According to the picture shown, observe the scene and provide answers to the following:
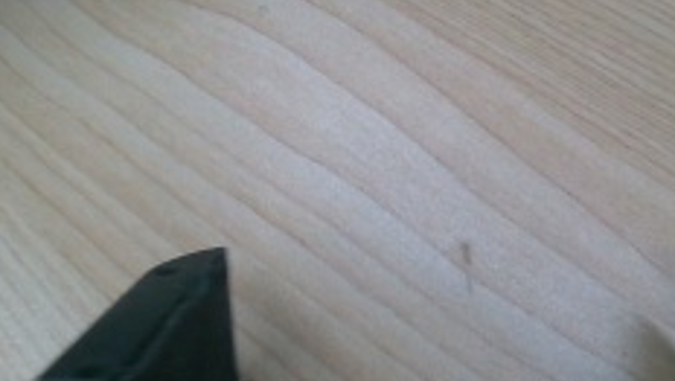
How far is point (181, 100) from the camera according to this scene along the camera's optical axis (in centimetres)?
13.6

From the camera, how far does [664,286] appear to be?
0.104 m

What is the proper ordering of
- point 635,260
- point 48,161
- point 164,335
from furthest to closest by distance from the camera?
point 48,161 → point 635,260 → point 164,335

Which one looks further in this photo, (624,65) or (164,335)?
(624,65)

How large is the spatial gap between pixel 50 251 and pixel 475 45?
94 mm

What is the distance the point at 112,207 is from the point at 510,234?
7.4 centimetres

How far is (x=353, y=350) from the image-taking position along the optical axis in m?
0.104

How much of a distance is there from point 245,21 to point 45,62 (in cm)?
4.4

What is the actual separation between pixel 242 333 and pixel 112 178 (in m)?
0.042

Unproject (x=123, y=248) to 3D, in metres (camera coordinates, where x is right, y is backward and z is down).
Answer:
(-0.038, -0.118, 0.011)

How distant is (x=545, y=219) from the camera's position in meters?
0.113

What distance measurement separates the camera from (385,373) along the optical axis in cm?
10.1

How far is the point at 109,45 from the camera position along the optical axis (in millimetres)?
147

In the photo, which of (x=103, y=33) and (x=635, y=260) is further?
(x=103, y=33)

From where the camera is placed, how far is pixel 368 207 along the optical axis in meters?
0.118

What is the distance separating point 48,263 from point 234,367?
4.2 centimetres

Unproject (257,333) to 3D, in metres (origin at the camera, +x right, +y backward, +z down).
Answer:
(-0.013, -0.107, 0.024)

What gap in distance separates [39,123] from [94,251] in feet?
0.114

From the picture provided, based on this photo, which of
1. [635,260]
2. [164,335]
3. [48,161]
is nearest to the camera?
[164,335]

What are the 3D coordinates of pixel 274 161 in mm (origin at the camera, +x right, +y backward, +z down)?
(-12, -126, -5)

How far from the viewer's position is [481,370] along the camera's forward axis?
0.327 feet

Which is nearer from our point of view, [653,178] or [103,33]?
[653,178]

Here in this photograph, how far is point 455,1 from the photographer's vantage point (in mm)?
146
